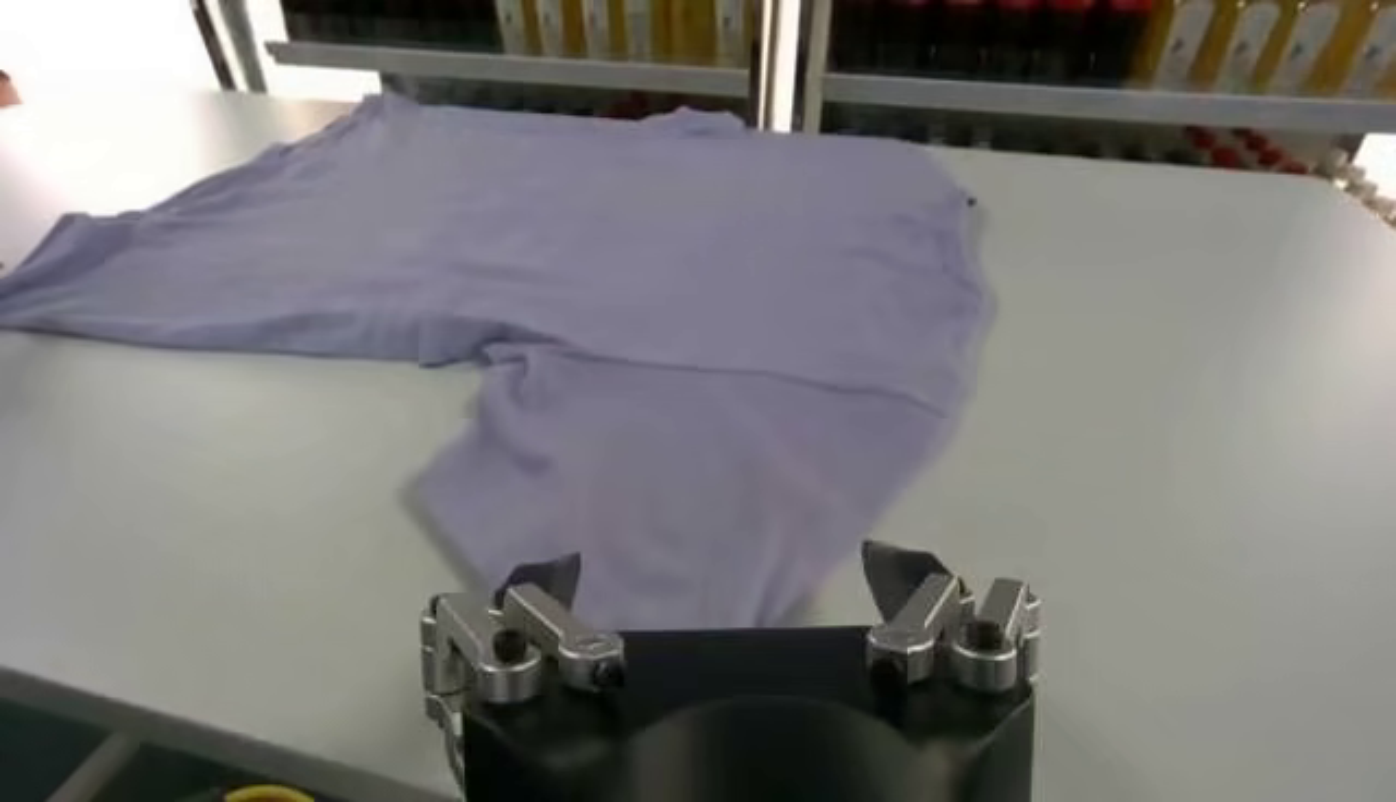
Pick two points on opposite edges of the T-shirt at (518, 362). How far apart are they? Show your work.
Real size ≈ 46.3 cm
Edges: (102, 341), (971, 386)
Size in pixels = √((971 − 102)² + (386 − 341)²) = 870 px
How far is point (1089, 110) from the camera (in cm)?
101.9
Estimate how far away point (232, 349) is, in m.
0.382
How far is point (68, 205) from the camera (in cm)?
53.4
